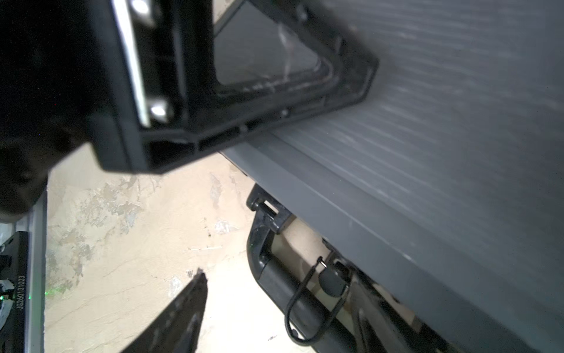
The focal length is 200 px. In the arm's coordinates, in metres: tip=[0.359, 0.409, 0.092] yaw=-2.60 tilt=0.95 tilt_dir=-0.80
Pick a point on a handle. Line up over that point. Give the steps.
Handle: at (290, 296)
Where the gripper would land: (301, 285)
Error right in the image ≈ -0.008 m
Error up in the image ≈ -0.006 m
Image right, in the arm's axes = (cos(yaw), sin(yaw)) = (cos(-2.60), sin(-2.60)) = (-0.857, -0.516)
Image up, in the arm's axes = (-sin(yaw), cos(yaw)) = (0.516, -0.857)
Move = error right × image right + error up × image up = -0.008 × (-0.857, -0.516) + (-0.006) × (0.516, -0.857) = (0.004, 0.009) m
Target = tip + move = (0.359, 0.409) + (0.004, 0.009) = (0.363, 0.418) m
Distance to move = √(0.004² + 0.009²) = 0.010 m
Lined up to begin with (within 0.02 m)? 0.010 < 0.02, so yes
